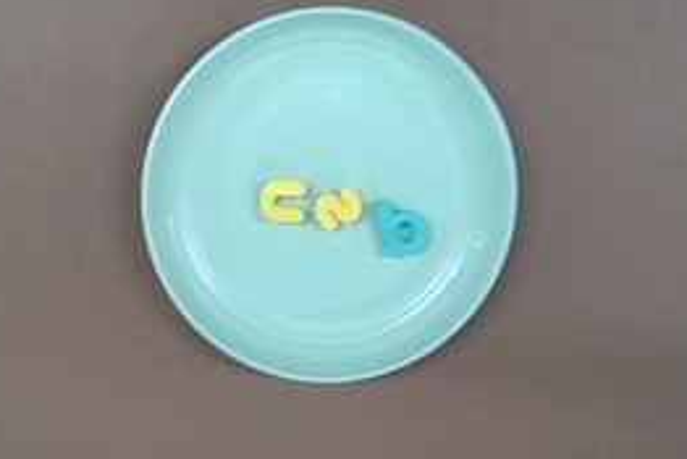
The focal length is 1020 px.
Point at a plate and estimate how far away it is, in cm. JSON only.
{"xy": [329, 100], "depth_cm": 54.7}
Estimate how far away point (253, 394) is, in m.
0.594
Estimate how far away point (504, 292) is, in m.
0.573
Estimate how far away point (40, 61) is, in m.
0.552
